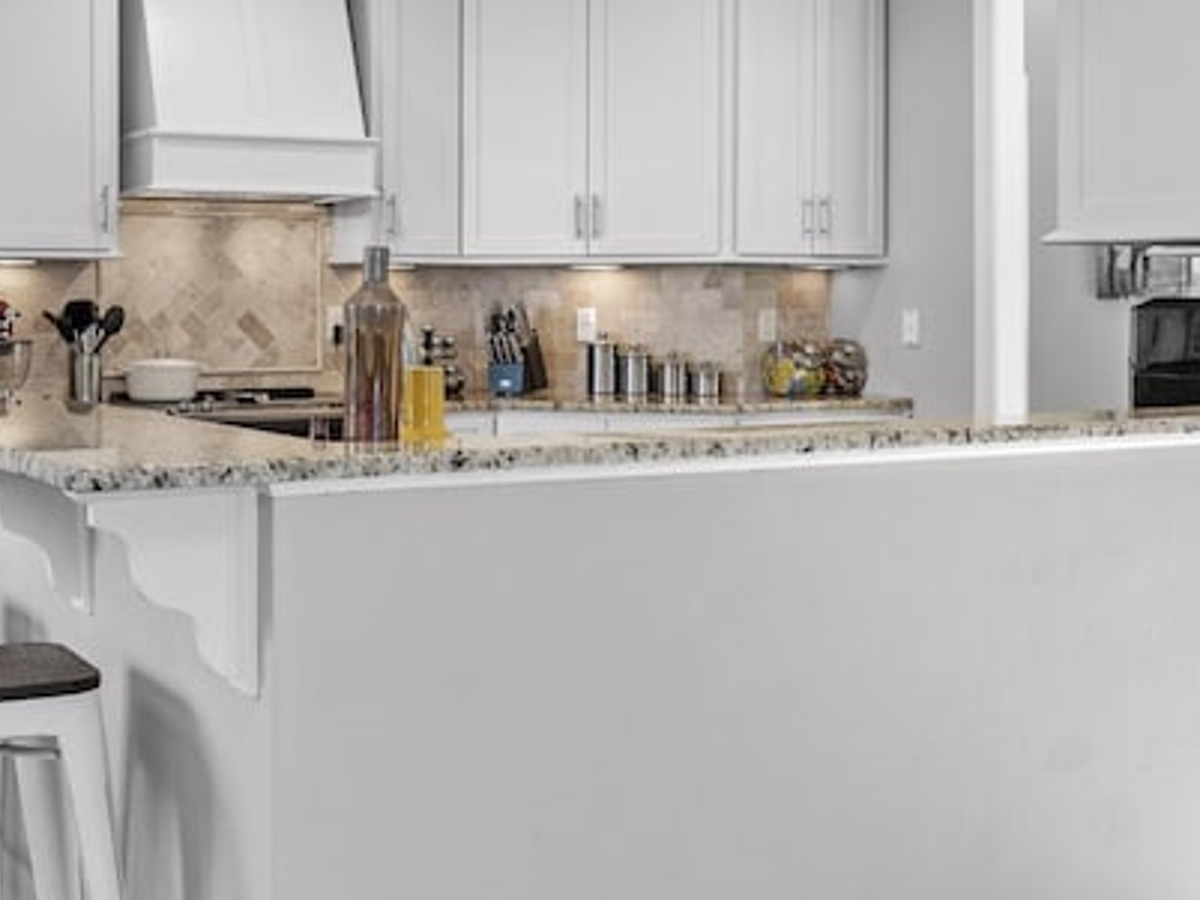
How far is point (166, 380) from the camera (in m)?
5.484
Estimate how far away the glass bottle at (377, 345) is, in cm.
237.7
